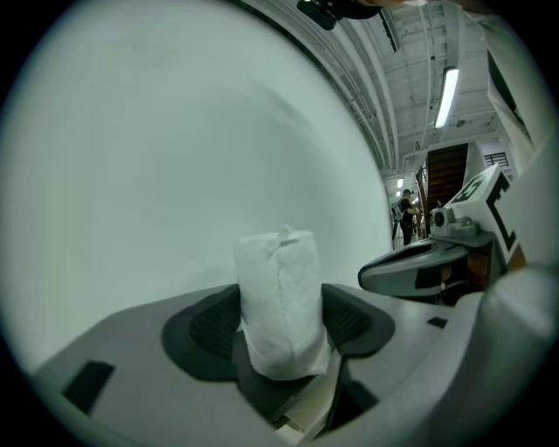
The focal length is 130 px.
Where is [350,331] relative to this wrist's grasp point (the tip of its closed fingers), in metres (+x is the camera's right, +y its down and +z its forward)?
(0.027, 0.000, -0.061)

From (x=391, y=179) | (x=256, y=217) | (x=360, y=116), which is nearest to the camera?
(x=256, y=217)

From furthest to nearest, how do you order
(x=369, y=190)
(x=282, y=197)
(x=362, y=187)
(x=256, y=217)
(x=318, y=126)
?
(x=369, y=190), (x=362, y=187), (x=318, y=126), (x=282, y=197), (x=256, y=217)

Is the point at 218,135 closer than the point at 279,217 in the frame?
Yes

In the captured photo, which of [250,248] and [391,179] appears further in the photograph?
[391,179]

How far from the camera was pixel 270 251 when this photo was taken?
66mm

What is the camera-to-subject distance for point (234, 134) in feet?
0.475

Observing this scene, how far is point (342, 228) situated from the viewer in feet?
1.133

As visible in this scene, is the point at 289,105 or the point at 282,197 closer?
the point at 282,197

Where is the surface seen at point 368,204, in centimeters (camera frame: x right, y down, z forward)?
(52.8, -10.8, 70.5)

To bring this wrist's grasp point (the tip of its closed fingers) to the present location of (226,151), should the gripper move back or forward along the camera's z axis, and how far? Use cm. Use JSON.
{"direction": "forward", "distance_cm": 2.6}

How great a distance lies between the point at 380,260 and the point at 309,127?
1.136ft

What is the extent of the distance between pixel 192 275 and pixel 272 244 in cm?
8.9

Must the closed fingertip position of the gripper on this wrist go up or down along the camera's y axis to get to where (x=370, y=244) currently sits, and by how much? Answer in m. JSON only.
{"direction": "down", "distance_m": 0.067}

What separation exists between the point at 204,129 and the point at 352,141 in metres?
0.905

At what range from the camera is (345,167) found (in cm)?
46.6

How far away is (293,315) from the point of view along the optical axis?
2.55 inches

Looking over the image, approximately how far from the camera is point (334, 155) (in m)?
0.398

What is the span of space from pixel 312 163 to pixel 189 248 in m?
0.275

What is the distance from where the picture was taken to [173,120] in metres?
0.093

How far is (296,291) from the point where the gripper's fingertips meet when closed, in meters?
0.046

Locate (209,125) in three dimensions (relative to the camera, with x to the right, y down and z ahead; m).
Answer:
(-0.082, -0.113, 0.121)

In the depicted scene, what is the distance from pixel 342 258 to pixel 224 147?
0.351 m

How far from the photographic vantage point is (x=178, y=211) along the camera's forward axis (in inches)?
3.86

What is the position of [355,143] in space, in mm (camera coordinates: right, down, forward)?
(543, -570, 789)

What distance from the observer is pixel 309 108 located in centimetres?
33.4
